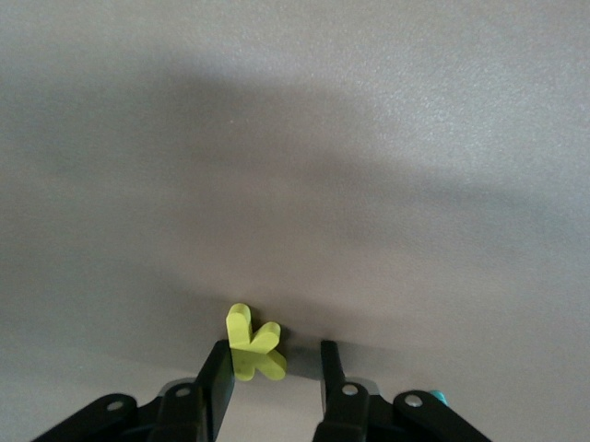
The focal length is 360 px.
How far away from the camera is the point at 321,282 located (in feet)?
0.47

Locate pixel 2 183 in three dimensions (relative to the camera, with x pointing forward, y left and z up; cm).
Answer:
(13.4, 11.2, 1.6)

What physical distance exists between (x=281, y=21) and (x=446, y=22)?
0.05 m

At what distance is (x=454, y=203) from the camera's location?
13.2 centimetres

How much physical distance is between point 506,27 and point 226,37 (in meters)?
0.09

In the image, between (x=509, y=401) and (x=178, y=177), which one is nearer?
(x=178, y=177)

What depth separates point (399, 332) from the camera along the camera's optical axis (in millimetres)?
150

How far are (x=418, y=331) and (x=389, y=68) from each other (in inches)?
4.08

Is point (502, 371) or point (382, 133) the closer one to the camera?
point (382, 133)

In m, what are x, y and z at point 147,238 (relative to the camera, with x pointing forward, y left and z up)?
(0.139, 0.059, -0.005)

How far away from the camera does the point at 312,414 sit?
6.48 inches

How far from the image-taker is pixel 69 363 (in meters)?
0.16

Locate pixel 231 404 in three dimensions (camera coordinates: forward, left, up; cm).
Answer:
(16.3, 3.0, -8.3)

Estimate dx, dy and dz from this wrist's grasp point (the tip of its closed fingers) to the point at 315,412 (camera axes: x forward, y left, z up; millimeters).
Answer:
(0, -19, -25)

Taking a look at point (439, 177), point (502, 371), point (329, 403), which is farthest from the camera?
point (502, 371)

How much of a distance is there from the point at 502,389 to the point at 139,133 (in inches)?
7.26

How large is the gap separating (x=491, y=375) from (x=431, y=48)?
13.7cm

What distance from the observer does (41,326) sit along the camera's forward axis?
0.501 feet

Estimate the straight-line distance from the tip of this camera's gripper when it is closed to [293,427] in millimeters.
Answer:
34

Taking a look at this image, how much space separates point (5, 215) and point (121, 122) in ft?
0.20

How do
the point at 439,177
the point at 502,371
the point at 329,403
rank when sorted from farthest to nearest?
the point at 502,371 > the point at 439,177 > the point at 329,403

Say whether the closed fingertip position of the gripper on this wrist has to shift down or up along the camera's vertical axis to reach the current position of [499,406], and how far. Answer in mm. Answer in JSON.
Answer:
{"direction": "down", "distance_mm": 20}

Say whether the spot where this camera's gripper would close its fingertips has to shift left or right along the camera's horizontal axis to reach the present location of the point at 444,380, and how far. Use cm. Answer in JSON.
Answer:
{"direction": "right", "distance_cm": 7.5}

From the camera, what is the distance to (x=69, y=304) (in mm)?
149

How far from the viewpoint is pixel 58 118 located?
0.413 ft

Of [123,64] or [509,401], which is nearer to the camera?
[123,64]

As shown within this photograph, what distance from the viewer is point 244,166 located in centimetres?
13.0
